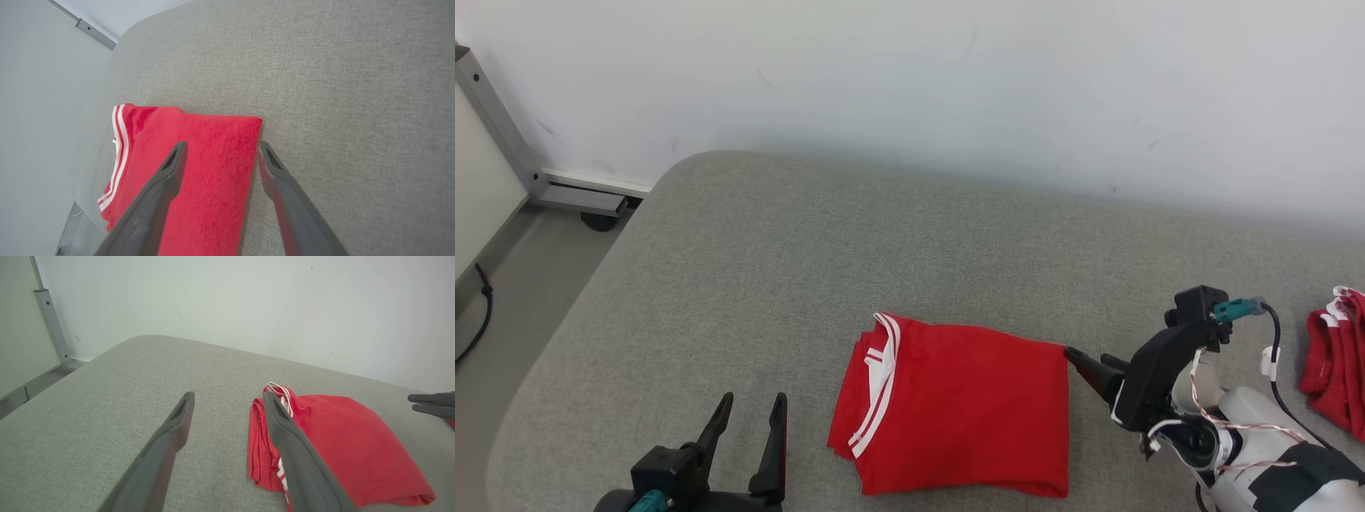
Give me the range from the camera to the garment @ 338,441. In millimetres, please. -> 208
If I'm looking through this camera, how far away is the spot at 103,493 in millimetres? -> 159
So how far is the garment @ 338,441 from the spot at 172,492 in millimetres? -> 198
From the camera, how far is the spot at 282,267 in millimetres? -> 500
